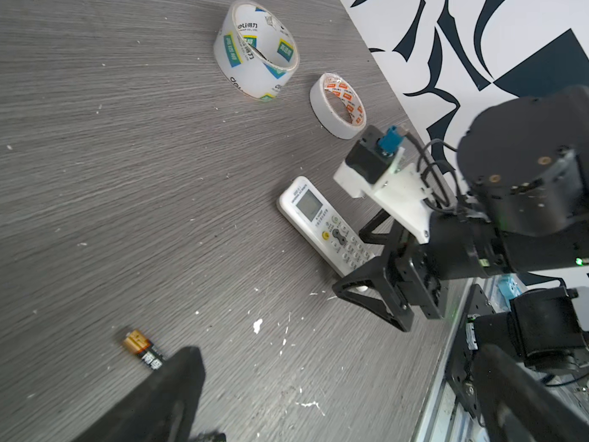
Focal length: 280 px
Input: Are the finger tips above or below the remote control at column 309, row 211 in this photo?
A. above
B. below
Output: B. below
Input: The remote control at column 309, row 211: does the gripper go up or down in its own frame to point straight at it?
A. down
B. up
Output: A. down
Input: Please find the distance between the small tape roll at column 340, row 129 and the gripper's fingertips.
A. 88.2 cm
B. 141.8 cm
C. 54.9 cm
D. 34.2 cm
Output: D. 34.2 cm
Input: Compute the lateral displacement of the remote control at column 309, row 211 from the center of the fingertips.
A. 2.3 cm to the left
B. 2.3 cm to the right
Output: A. 2.3 cm to the left
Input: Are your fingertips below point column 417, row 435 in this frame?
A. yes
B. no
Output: B. no
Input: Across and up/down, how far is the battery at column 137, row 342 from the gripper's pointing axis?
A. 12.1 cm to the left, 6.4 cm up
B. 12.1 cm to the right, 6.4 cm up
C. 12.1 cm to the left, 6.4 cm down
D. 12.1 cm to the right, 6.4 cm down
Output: C. 12.1 cm to the left, 6.4 cm down
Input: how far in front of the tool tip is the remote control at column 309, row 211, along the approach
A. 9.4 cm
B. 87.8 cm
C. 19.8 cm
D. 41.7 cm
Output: C. 19.8 cm
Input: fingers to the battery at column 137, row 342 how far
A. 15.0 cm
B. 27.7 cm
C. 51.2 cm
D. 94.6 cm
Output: A. 15.0 cm
